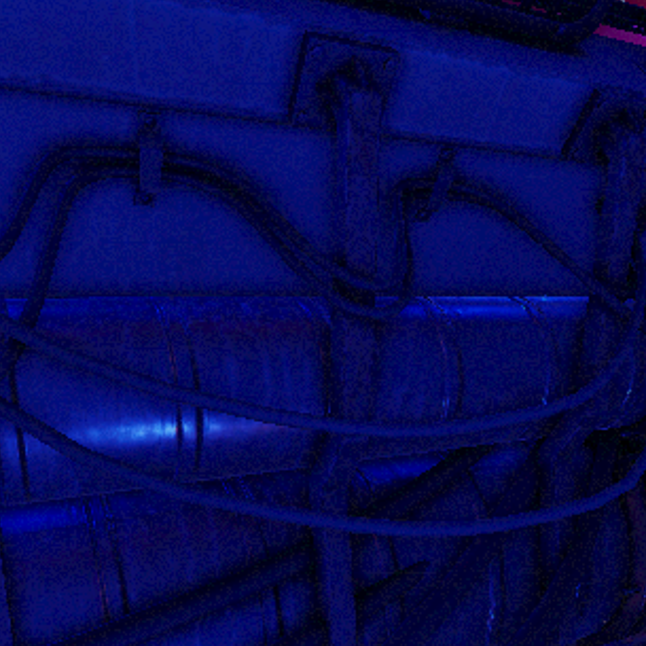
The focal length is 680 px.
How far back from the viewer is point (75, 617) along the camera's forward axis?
2965 mm

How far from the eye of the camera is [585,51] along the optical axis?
3777 millimetres

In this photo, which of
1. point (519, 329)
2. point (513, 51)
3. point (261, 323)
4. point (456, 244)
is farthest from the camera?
point (456, 244)

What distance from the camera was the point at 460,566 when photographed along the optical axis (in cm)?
326

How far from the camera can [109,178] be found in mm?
3123

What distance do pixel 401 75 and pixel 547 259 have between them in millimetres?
1749

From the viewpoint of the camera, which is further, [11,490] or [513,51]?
[513,51]

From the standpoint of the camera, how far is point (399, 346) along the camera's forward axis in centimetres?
334

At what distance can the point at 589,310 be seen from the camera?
11.9 feet

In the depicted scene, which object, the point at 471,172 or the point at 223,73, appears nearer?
the point at 223,73

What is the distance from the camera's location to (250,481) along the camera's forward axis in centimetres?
377

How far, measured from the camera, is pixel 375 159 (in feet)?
9.59

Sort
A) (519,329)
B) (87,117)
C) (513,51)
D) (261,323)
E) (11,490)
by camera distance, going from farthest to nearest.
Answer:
(519,329) → (513,51) → (261,323) → (87,117) → (11,490)

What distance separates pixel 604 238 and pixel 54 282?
2.71 metres

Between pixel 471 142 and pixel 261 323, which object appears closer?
pixel 261 323

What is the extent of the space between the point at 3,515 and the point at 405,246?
2276 millimetres

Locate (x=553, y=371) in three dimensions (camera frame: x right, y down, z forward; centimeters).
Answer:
(129, 28, 368)

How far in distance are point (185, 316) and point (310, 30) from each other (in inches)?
48.0

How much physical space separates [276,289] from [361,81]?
126 cm

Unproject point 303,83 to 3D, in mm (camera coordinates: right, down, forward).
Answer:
(-55, -907, 2964)

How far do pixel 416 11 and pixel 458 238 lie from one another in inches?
44.9

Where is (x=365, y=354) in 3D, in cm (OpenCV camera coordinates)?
(19, 16, 300)

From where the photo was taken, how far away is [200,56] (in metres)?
2.84
